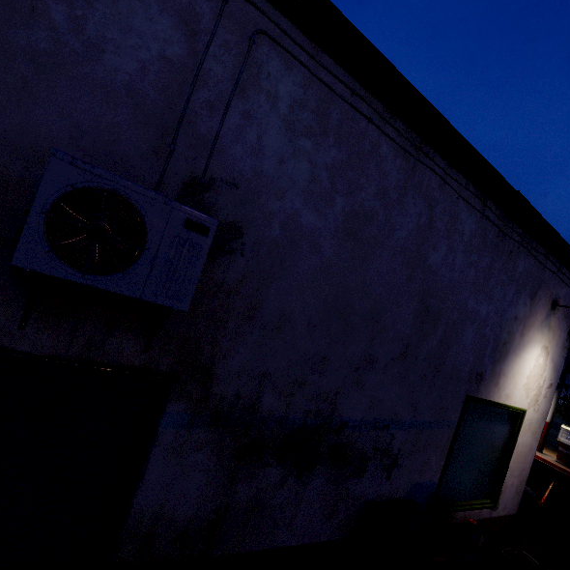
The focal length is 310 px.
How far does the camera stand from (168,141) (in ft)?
6.36

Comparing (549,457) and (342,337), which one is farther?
(549,457)

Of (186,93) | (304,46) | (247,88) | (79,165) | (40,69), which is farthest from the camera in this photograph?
(304,46)

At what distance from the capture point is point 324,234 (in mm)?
2571

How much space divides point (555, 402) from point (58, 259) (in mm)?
18378

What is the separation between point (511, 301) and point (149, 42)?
4759 mm

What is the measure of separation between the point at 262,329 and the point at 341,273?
86 cm

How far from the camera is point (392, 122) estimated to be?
2.77 m

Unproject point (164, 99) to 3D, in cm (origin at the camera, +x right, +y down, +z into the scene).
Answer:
(-73, -113, 190)

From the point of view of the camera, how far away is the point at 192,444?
226 cm

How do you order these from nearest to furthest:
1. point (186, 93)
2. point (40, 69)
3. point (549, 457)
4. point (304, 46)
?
point (40, 69) → point (186, 93) → point (304, 46) → point (549, 457)

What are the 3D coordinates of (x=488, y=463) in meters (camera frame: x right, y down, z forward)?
(3.02, 2.65, 4.53)

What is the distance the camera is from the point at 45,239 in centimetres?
137

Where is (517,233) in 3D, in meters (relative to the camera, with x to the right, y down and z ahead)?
(2.96, -0.66, 3.94)

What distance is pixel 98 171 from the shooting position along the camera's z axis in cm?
144

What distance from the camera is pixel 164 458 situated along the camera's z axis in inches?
85.5

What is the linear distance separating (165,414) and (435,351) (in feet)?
9.43

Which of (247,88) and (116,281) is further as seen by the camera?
(247,88)

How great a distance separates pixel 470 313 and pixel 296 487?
2765mm

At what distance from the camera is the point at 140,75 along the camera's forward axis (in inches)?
72.0

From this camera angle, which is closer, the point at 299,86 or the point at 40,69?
the point at 40,69

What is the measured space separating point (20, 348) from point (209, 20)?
2247mm

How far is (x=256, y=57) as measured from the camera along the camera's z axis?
2.13 m
